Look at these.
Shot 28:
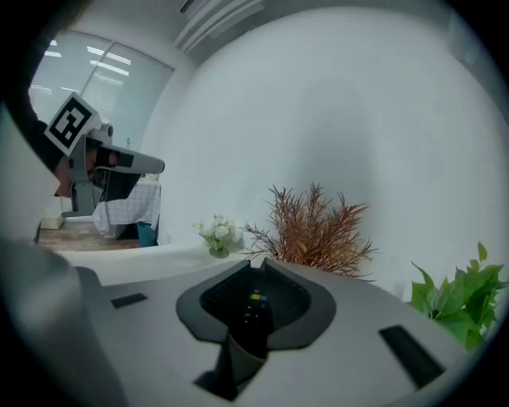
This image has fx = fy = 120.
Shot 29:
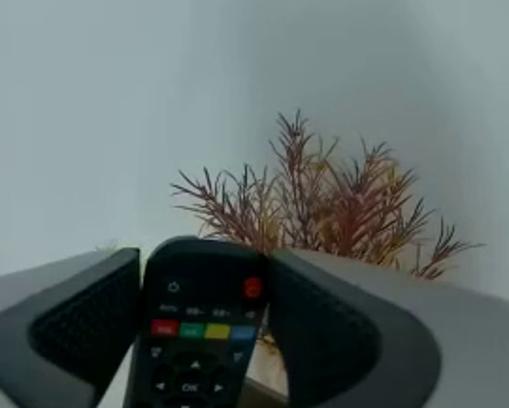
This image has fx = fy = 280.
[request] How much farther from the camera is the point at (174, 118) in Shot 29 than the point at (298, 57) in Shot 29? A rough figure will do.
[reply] 8 centimetres
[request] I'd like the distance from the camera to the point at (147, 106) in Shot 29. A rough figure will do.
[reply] 39 centimetres
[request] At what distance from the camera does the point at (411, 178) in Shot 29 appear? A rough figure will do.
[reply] 28 centimetres
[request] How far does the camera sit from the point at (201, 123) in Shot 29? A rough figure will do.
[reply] 36 centimetres
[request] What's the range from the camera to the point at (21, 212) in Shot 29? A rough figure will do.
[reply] 64 centimetres
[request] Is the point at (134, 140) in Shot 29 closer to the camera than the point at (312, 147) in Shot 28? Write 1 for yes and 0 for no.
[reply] 0
